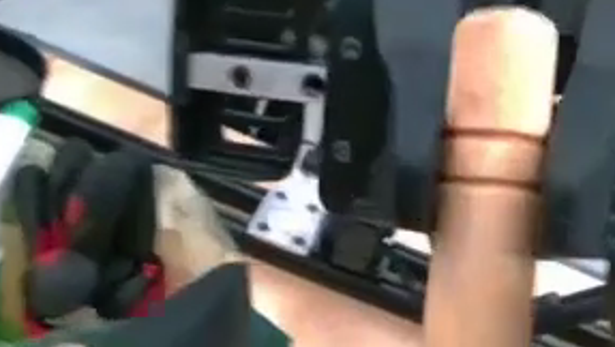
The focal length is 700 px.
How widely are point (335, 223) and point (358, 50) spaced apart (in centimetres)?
42.0

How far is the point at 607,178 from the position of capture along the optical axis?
0.333 ft

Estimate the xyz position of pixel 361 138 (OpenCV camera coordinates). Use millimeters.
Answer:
(13, -8, 164)

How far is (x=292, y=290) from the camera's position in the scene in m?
0.55

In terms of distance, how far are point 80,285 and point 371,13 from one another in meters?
0.20

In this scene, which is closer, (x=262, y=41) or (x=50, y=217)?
(x=262, y=41)

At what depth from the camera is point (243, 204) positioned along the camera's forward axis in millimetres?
601

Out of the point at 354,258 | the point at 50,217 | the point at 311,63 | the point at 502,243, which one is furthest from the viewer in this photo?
the point at 354,258

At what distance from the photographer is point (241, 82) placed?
0.621ft

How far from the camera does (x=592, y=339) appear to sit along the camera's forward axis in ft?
1.92

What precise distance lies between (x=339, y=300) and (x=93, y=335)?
301 mm

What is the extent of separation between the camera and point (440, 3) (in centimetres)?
14.7

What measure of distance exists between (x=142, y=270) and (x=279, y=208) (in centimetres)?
26.6

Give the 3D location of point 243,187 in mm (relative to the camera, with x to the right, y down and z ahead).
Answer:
(-54, 12, 602)

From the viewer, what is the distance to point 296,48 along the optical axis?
0.628 ft

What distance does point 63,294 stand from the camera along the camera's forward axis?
0.970 ft

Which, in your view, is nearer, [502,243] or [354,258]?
[502,243]

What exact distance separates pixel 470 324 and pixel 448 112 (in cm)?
3.2

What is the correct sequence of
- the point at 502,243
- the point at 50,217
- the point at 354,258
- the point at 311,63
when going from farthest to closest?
the point at 354,258
the point at 50,217
the point at 311,63
the point at 502,243

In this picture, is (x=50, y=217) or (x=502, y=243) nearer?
(x=502, y=243)

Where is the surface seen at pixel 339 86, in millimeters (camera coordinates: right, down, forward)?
(8, -20, 162)

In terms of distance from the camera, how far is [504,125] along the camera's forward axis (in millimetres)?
101

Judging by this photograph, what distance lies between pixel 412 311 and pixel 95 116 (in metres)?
0.34
